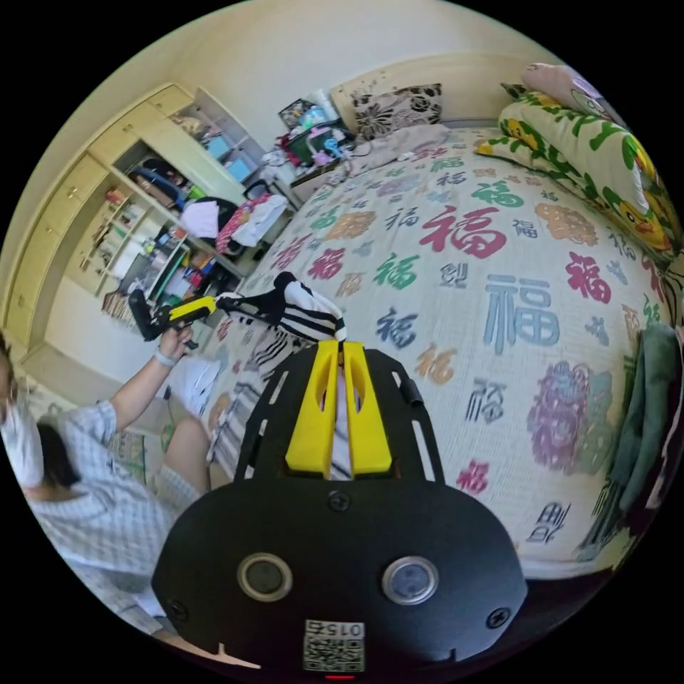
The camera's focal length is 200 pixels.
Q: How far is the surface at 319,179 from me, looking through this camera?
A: ~43.8 inches
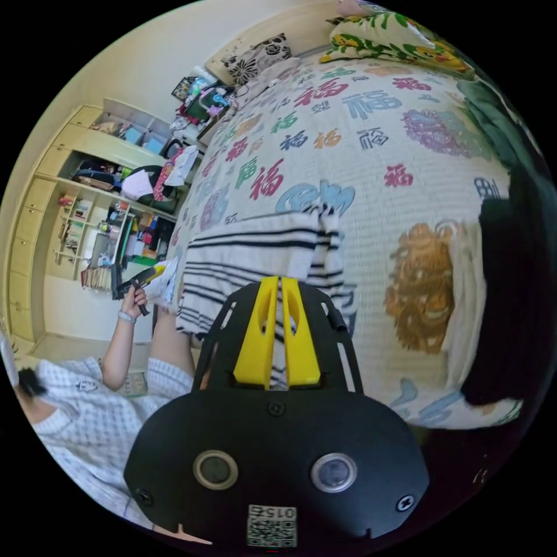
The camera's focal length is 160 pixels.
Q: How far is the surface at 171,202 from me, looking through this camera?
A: ~69.6 inches
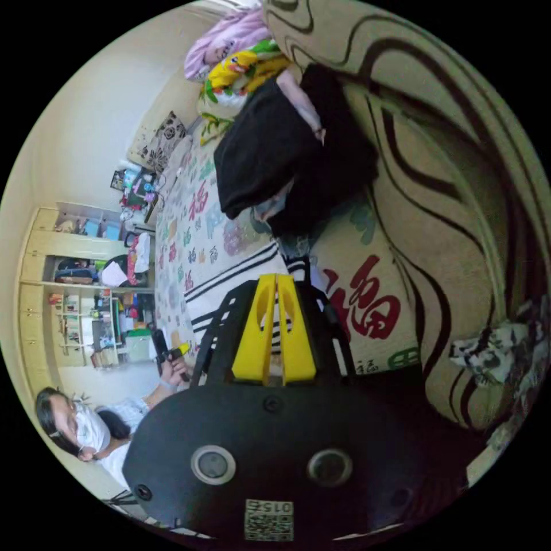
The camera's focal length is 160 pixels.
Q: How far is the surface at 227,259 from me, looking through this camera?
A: ~19.7 inches
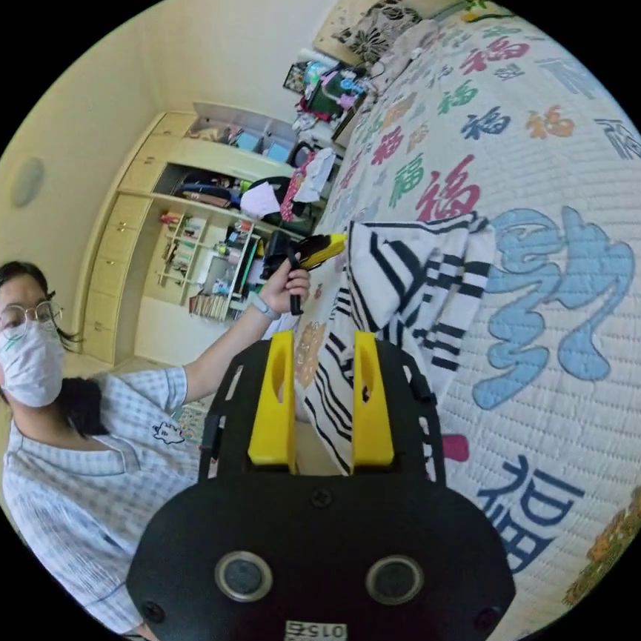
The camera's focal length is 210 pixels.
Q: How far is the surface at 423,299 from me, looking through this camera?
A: ~7.3 inches
